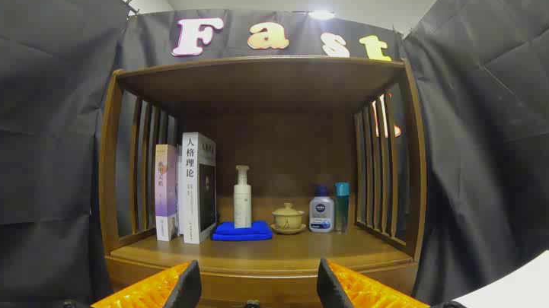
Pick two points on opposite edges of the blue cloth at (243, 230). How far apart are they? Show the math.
Real span ~ 12.7 cm
Edge pixels: (213, 232), (270, 230)
Apparent span = sqrt((270 - 213)**2 + (232 - 230)**2) = 57 px
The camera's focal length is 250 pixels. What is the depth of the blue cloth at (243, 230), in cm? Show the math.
Distance from the camera = focal length * real span / apparent span = 250 * 12.7 / 57 = 55.7 cm
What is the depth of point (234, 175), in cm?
70.2
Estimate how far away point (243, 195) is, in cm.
59.3
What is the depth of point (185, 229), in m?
0.489
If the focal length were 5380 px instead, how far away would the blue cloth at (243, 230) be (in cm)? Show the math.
Distance from the camera = focal length * real span / apparent span = 5380 * 12.7 / 57 = 1198.7 cm
